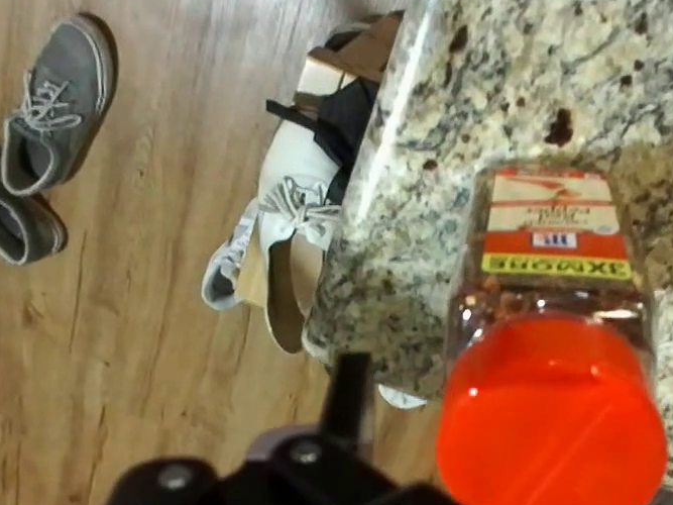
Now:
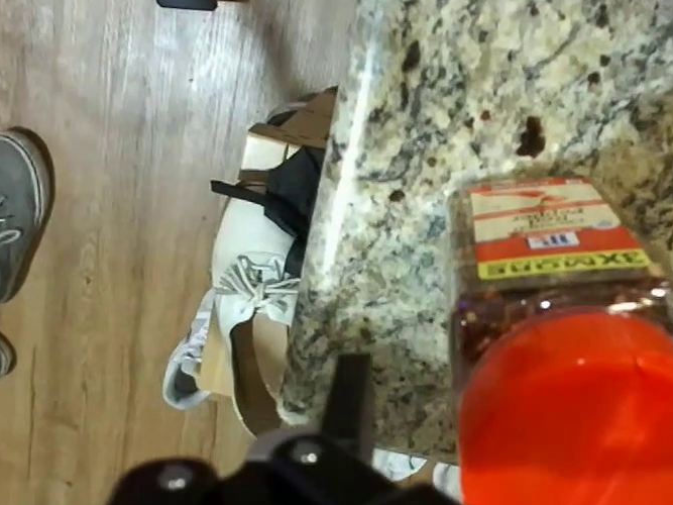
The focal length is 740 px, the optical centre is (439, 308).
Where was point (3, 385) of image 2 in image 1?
[54, 262]
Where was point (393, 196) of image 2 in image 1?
[426, 165]
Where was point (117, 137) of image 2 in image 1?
[181, 34]
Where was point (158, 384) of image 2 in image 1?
[198, 282]
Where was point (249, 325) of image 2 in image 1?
[288, 244]
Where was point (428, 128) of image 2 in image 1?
[466, 107]
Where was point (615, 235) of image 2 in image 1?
[610, 243]
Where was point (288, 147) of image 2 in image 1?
[344, 76]
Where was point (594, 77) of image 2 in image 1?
[626, 79]
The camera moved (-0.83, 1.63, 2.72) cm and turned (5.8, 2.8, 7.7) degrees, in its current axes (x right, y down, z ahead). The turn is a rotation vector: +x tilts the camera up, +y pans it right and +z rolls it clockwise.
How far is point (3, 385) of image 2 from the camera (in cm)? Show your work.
Same point in image 1: (54, 262)
Lens distortion: small
Corrected for the turn = (54, 262) rotated by (-5.8, -2.8, -7.7) degrees = (8, 393)
Parallax in y = 393 - 385 = 8 px, too small to triangulate
Depth by eye ~ 133.4 cm
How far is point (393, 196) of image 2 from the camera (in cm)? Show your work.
Same point in image 1: (426, 165)
Lens distortion: small
Corrected for the turn = (426, 165) rotated by (-5.8, -2.8, -7.7) degrees = (376, 246)
Parallax in y = 246 - 196 = 50 px
Pixels from centre = 246 - 308 = -62 px
Depth = (focal length * move down - pixels from centre * move ahead) / parallax = (740 * 1.63 - (-62) * 2.72) / 50 = (1206.2 - (-168.64)) / 50 = 1374.84 / 50 = 27.5 cm
